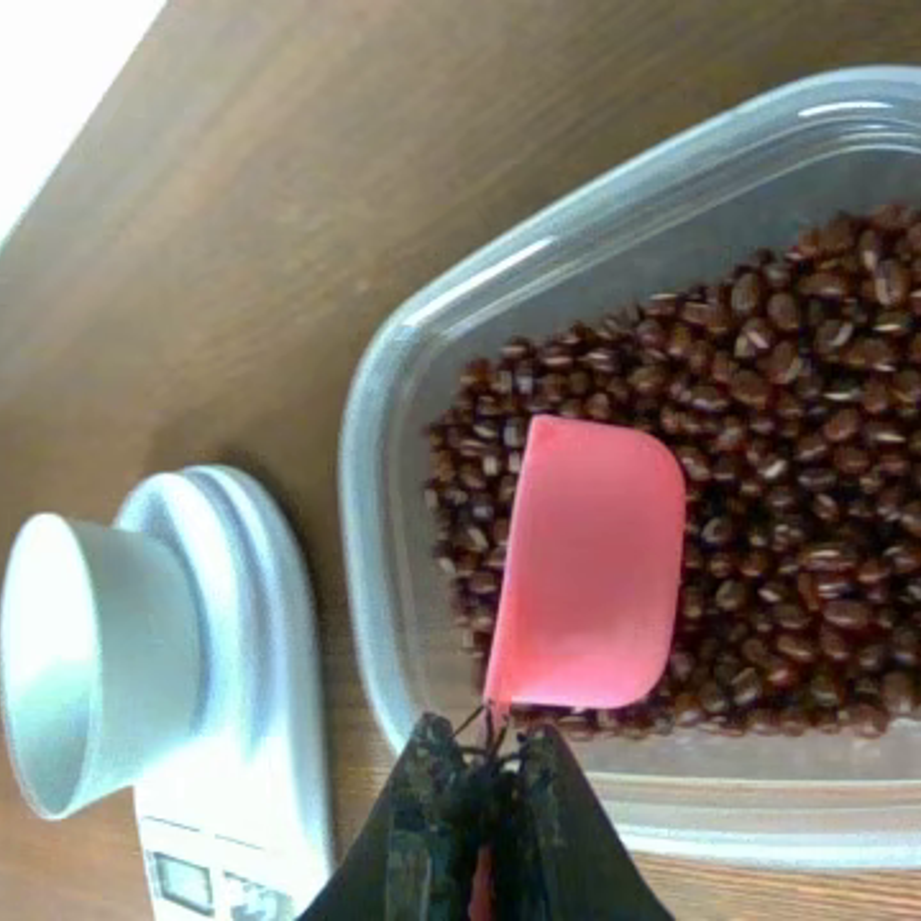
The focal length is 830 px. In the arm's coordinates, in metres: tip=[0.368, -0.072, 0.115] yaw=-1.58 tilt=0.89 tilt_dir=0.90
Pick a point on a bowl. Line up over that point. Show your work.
Bowl: at (860, 139)
Going straight down, the gripper lands at: (811, 674)
Error right in the image ≈ 0.022 m
Error up in the image ≈ 0.084 m
Image right, in the arm's axes = (cos(yaw), sin(yaw)) = (cos(-1.58), sin(-1.58)) = (-0.009, -1.000)
Image up, in the arm's axes = (-sin(yaw), cos(yaw)) = (1.000, -0.009)
Move = error right * image right + error up * image up = 0.022 * (-0.009, -1.000) + 0.084 * (1.000, -0.009) = (0.084, -0.023) m
Goal = tip + move = (0.368, -0.072) + (0.084, -0.023) = (0.452, -0.095) m
Distance to move = sqrt(0.084^2 + (-0.023)^2) = 0.087 m
Already lined up (within 0.02 m)? 0.087 >= 0.02, so no
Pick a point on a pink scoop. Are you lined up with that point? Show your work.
Pink scoop: at (594, 548)
Going straight down, the gripper lands at: (811, 674)
Error right in the image ≈ 0.003 m
Error up in the image ≈ 0.024 m
Image right, in the arm's axes = (cos(yaw), sin(yaw)) = (cos(-1.58), sin(-1.58)) = (-0.009, -1.000)
Image up, in the arm's axes = (-sin(yaw), cos(yaw)) = (1.000, -0.009)
Move = error right * image right + error up * image up = 0.003 * (-0.009, -1.000) + 0.024 * (1.000, -0.009) = (0.024, -0.003) m
Goal = tip + move = (0.368, -0.072) + (0.024, -0.003) = (0.392, -0.075) m
Distance to move = sqrt(0.024^2 + (-0.003)^2) = 0.024 m
Lined up (within 0.02 m)? 0.024 >= 0.02, so no
